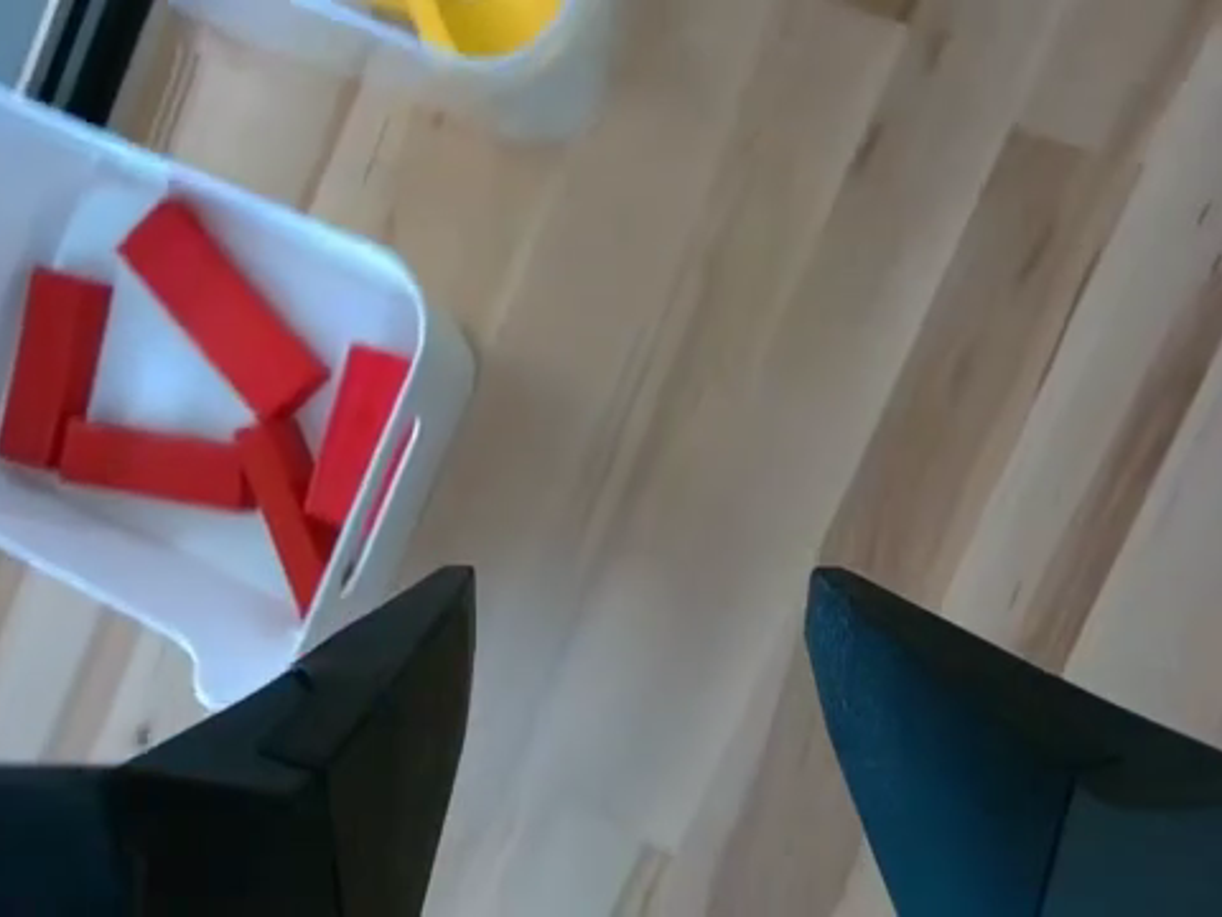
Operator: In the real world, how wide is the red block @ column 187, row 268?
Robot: 1.2 inches
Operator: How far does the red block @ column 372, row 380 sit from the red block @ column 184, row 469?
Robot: 3.4 inches
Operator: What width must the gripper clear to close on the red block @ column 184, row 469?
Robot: 0.9 inches
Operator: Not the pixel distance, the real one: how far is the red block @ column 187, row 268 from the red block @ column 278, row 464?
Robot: 3.3 inches
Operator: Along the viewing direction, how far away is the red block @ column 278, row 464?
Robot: 11.4 inches
